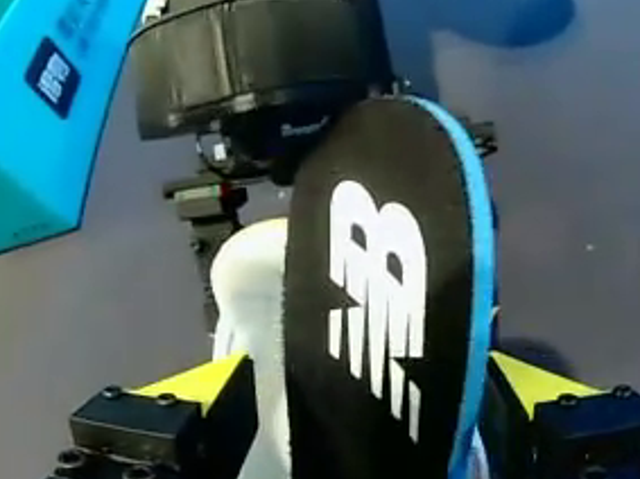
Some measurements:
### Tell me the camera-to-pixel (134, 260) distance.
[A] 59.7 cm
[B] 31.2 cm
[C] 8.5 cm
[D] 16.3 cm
[B]

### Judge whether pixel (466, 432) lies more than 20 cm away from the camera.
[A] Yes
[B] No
[B]

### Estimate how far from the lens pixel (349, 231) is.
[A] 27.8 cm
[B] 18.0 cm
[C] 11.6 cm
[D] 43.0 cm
[C]

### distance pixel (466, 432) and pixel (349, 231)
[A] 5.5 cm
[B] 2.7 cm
[A]

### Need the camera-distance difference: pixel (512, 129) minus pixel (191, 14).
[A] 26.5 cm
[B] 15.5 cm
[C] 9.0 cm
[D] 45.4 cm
[B]

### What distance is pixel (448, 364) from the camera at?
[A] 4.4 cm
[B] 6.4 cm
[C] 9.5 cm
[C]

